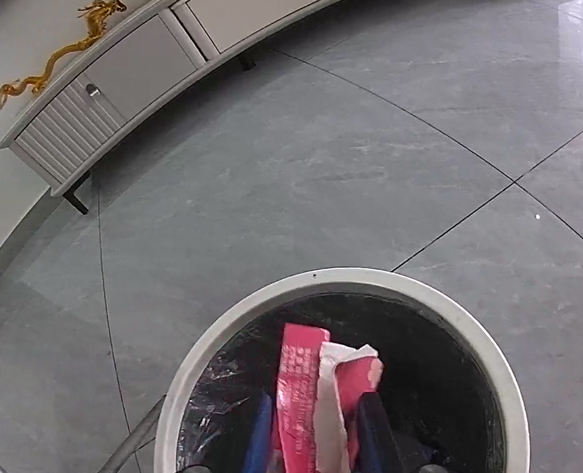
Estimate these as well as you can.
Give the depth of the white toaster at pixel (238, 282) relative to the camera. No white toaster in view, so I can't say.
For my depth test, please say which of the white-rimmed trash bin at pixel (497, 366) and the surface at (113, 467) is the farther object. the surface at (113, 467)
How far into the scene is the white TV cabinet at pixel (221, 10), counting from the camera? approx. 990 millimetres
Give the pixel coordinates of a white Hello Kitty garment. This image doesn't seem to have a white Hello Kitty garment in it.
